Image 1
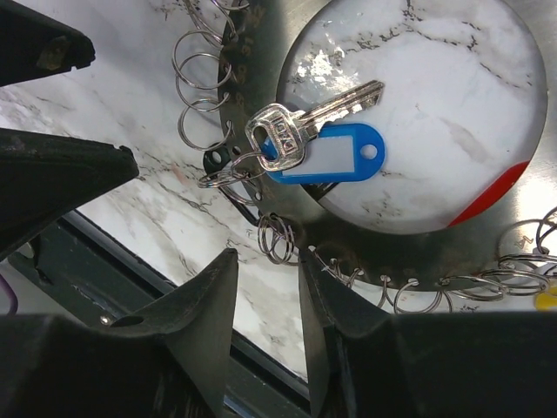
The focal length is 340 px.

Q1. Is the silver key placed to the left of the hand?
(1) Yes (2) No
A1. 2

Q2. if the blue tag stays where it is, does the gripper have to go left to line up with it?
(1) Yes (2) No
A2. 2

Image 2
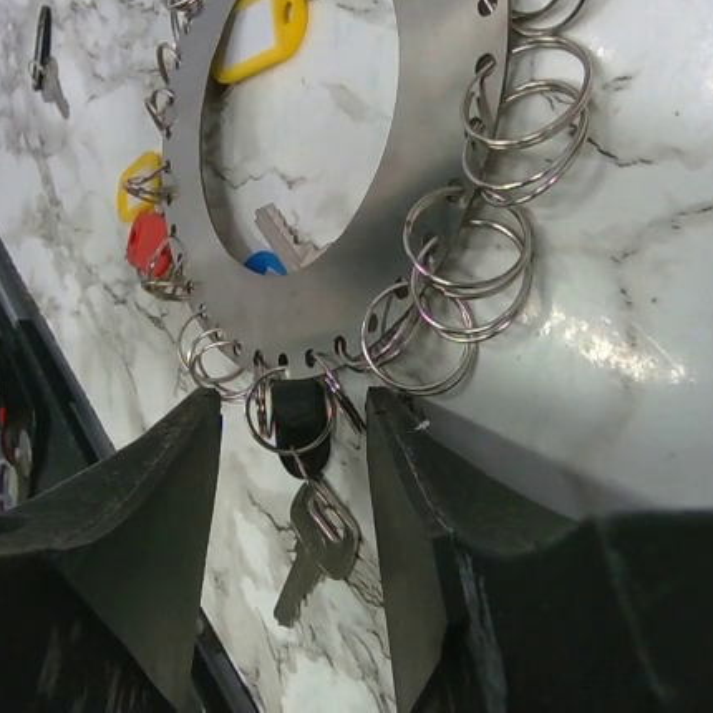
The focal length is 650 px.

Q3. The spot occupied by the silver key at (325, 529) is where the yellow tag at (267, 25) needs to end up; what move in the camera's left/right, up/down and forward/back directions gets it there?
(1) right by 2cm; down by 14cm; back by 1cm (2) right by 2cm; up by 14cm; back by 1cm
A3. 1

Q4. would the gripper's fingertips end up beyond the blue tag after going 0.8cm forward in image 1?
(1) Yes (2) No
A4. 2

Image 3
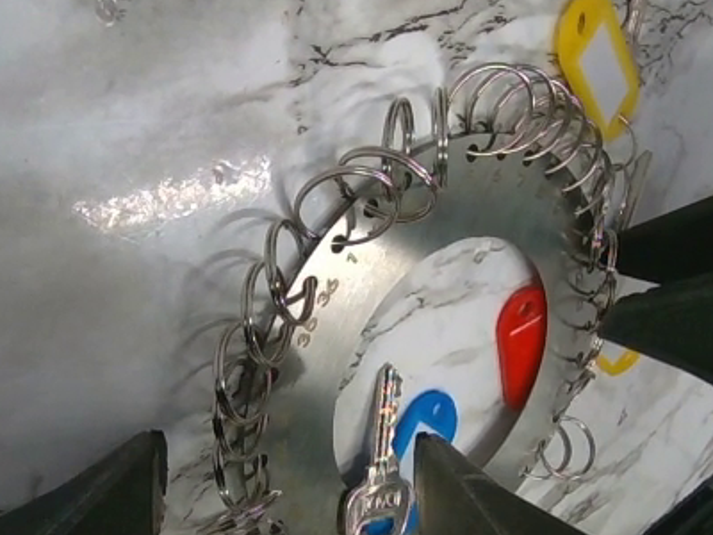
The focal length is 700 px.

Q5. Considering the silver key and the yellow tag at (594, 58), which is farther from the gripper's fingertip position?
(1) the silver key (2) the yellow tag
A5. 2

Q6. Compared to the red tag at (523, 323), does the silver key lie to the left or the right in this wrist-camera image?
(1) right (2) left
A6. 2

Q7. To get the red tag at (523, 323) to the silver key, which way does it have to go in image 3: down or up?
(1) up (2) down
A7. 2

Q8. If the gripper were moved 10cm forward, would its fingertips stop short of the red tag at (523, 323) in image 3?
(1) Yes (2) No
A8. 2

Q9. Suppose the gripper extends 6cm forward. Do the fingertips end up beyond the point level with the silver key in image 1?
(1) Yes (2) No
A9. 1

